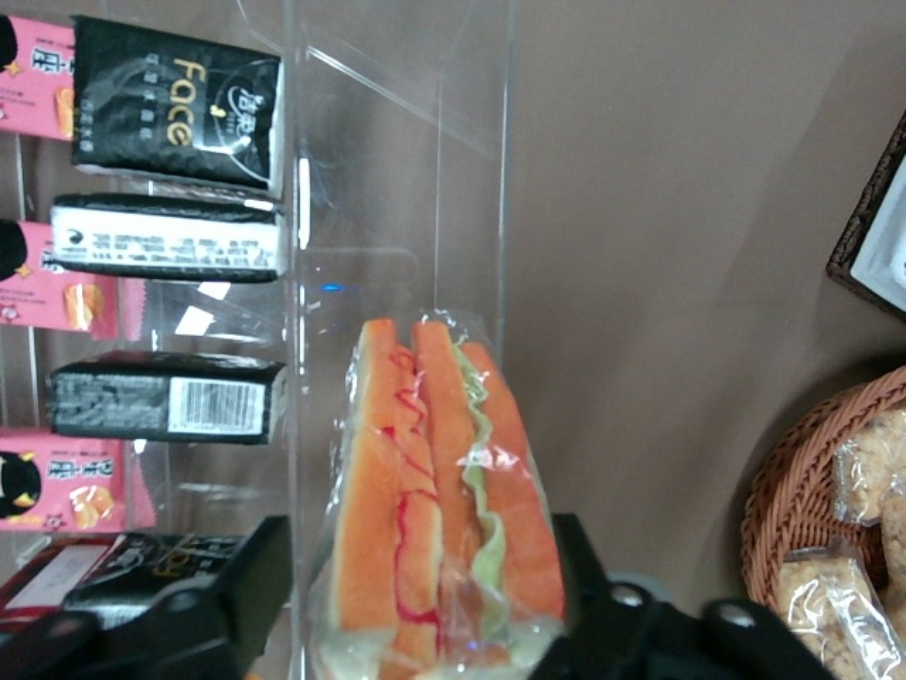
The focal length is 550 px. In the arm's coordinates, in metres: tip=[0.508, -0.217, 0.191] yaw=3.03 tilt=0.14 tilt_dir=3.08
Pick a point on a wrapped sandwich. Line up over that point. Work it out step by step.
Wrapped sandwich: at (440, 510)
Going straight down, the gripper lands at: (424, 528)
Gap right in the image ~ 0.002 m
Gap up in the image ~ 0.018 m
Image right, in the arm's axes = (cos(yaw), sin(yaw)) = (cos(3.03), sin(3.03)) = (-0.994, 0.111)
Image up, in the arm's axes = (-sin(yaw), cos(yaw)) = (-0.111, -0.994)
Move = gap right * image right + gap up * image up = 0.002 * (-0.994, 0.111) + 0.018 * (-0.111, -0.994) = (-0.004, -0.018) m
Goal = tip + move = (0.508, -0.217) + (-0.004, -0.018) = (0.504, -0.235) m
Length of the move = sqrt((-0.004)**2 + (-0.018)**2) = 0.018 m
Already lined up (within 0.02 m)? 0.018 < 0.02, so yes
